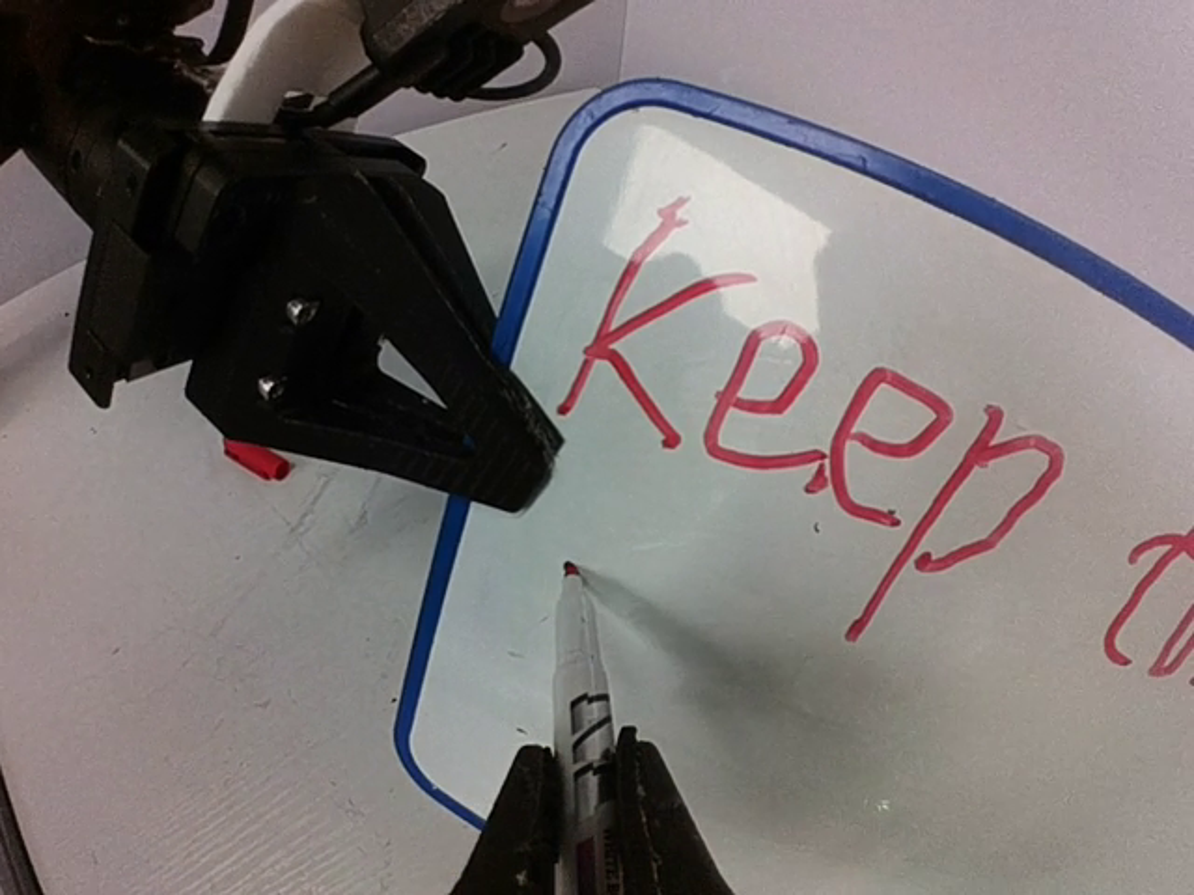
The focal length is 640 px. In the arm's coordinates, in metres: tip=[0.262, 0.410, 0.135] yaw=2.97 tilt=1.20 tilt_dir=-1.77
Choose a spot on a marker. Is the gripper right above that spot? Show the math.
Marker: pixel (590, 871)
Where the gripper would land: (596, 773)
Error right in the picture ≈ -0.002 m
Error up in the picture ≈ -0.018 m
Picture right, in the arm's axes = (cos(yaw), sin(yaw)) = (cos(2.97), sin(2.97)) = (-0.985, 0.171)
Picture up, in the arm's axes = (-sin(yaw), cos(yaw)) = (-0.171, -0.985)
Move = error right · picture right + error up · picture up = -0.002 · (-0.985, 0.171) + (-0.018) · (-0.171, -0.985) = (0.005, 0.017) m
Target = tip + move = (0.262, 0.410) + (0.005, 0.017) = (0.267, 0.427) m
Distance to move = √(0.005² + 0.017²) = 0.018 m
Lined up (within 0.02 m)? 0.018 < 0.02, so yes
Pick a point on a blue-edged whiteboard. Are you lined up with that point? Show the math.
Blue-edged whiteboard: pixel (868, 495)
Where the gripper would land: (596, 773)
Error right in the picture ≈ 0.048 m
Error up in the picture ≈ 0.043 m
Picture right, in the arm's axes = (cos(yaw), sin(yaw)) = (cos(2.97), sin(2.97)) = (-0.985, 0.171)
Picture up, in the arm's axes = (-sin(yaw), cos(yaw)) = (-0.171, -0.985)
Move = error right · picture right + error up · picture up = 0.048 · (-0.985, 0.171) + 0.043 · (-0.171, -0.985) = (-0.055, -0.034) m
Target = tip + move = (0.262, 0.410) + (-0.055, -0.034) = (0.207, 0.376) m
Distance to move = √((-0.055)² + (-0.034)²) = 0.065 m
Lined up (within 0.02 m)? 0.065 ≥ 0.02, so no
